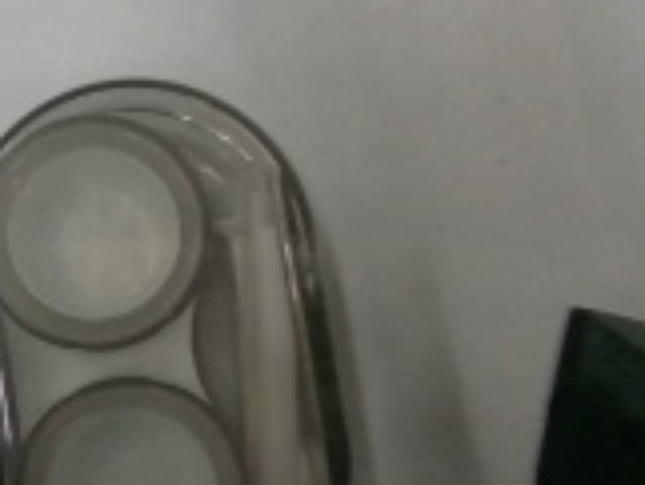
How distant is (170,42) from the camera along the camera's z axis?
0.389 ft

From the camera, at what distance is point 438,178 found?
4.90 inches

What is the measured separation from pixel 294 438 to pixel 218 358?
0.012 metres

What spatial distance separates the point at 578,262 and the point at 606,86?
0.025 meters

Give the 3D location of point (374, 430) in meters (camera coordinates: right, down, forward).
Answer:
(0.007, 0.025, 0.118)

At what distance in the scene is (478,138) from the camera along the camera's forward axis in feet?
0.415

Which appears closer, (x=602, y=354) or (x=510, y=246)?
(x=602, y=354)

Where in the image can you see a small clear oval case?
(154, 362)

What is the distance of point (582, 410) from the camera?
0.295 feet

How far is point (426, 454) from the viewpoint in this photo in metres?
0.119

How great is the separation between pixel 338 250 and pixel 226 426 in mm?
33

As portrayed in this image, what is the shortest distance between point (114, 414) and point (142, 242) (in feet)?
0.064

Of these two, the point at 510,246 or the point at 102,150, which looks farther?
the point at 510,246

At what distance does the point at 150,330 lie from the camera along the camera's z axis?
0.314 ft

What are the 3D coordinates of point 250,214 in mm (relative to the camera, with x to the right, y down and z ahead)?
(-8, -3, 100)

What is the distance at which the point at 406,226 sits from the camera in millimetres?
123

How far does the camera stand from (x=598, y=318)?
9.3 centimetres
